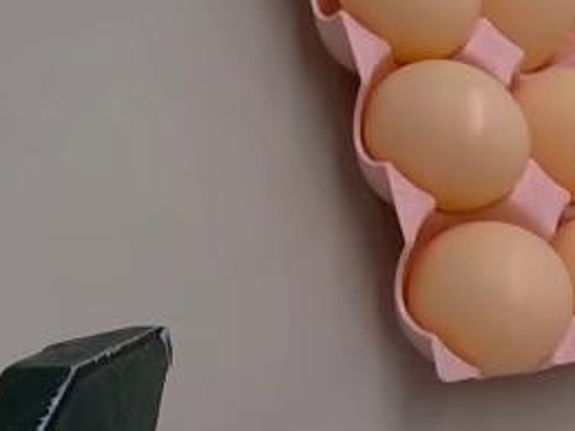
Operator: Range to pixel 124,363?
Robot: 8.9 centimeters.
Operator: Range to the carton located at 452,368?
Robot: 20.4 centimeters.
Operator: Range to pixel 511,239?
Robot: 21.4 centimeters.
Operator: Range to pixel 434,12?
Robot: 23.4 centimeters.
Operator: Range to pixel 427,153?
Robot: 21.9 centimeters.
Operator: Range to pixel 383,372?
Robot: 22.0 centimeters.
